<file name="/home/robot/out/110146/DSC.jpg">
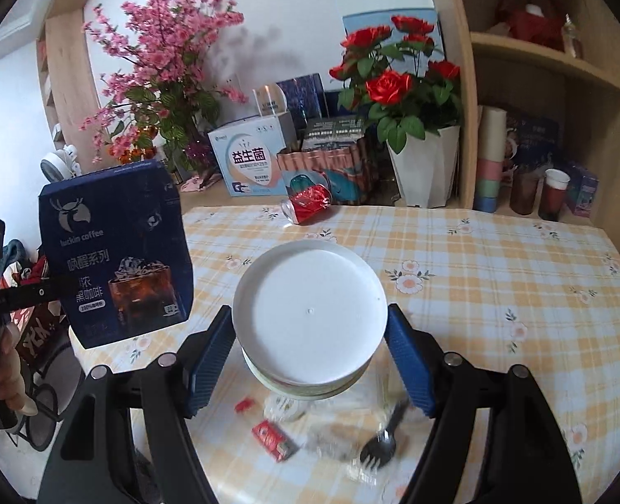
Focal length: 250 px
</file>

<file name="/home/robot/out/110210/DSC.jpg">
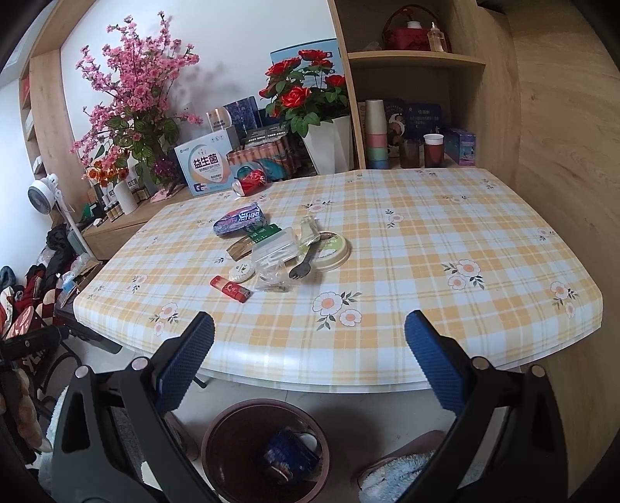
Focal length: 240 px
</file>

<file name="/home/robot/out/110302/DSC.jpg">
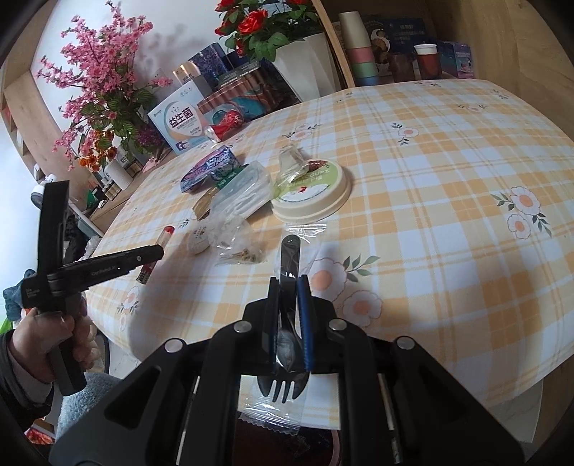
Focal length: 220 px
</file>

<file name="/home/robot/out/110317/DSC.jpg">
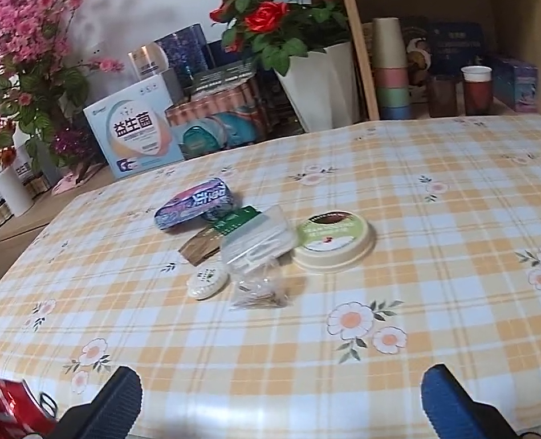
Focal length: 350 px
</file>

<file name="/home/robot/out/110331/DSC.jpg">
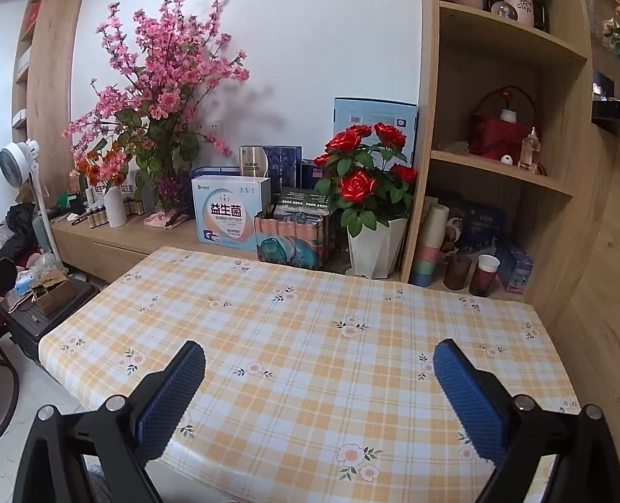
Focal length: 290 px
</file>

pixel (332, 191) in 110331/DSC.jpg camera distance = 68.6 centimeters.
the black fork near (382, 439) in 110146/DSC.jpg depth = 17.1 centimeters.
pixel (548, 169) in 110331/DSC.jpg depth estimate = 57.9 centimeters.
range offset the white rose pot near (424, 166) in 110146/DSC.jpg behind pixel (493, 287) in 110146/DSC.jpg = 16.0 centimeters.
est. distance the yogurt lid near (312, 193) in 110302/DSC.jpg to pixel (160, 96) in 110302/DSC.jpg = 115.0 centimeters.
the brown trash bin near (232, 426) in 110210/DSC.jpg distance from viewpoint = 39.5 centimeters.
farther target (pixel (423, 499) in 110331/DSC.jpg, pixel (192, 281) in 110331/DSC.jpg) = Pixel (192, 281) in 110331/DSC.jpg.
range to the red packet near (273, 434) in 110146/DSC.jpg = 20.6 centimeters.
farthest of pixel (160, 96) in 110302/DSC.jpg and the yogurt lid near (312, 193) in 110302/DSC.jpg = Pixel (160, 96) in 110302/DSC.jpg.
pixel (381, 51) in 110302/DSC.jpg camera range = 47.1 centimeters.
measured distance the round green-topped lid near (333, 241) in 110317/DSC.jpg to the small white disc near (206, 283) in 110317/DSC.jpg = 13.2 centimeters.
